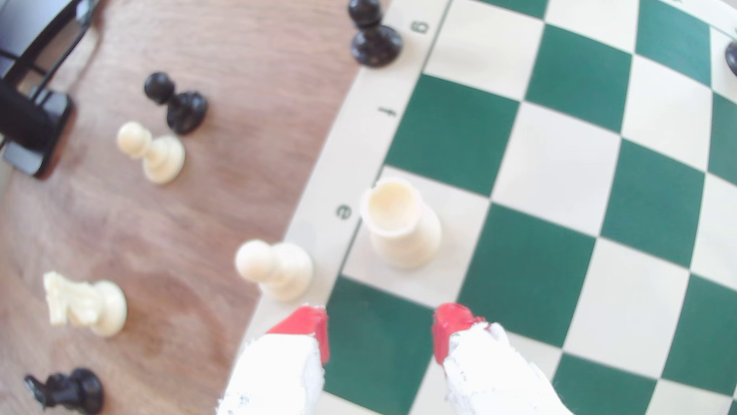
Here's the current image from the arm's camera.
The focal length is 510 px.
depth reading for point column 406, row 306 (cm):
15
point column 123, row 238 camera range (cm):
18
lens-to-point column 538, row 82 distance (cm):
16
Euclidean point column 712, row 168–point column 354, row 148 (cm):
13
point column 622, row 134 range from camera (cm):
15
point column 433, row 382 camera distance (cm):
14
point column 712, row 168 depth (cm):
14
